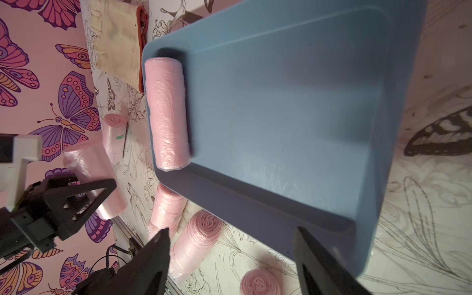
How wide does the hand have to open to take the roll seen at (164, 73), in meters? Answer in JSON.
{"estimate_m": 0.047}
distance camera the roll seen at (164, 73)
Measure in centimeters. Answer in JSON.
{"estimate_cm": 20.8}
